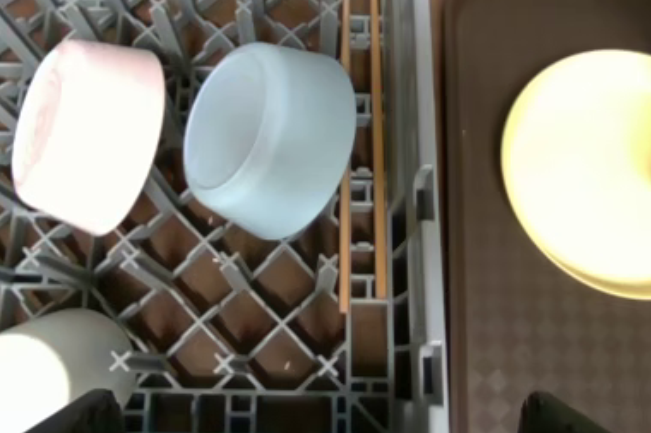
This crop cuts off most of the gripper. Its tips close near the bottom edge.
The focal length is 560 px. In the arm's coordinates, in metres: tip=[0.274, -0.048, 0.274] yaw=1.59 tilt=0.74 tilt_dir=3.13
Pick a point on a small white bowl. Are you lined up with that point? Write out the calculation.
Small white bowl: at (89, 125)
Spot straight below the gripper: (295, 399)
Error right in the picture ≈ -0.110 m
Error up in the picture ≈ 0.136 m
Picture right, in the arm's axes = (cos(yaw), sin(yaw)) = (cos(1.59), sin(1.59)) = (-0.019, 1.000)
Picture up, in the arm's axes = (-sin(yaw), cos(yaw)) = (-1.000, -0.019)
Move = error right × picture right + error up × picture up = -0.110 × (-0.019, 1.000) + 0.136 × (-1.000, -0.019) = (-0.134, -0.113) m
Goal = tip + move = (0.274, -0.048) + (-0.134, -0.113) = (0.140, -0.161) m
Distance to move = √((-0.134)² + (-0.113)²) = 0.175 m
Lined up (within 0.02 m)? 0.175 ≥ 0.02, so no
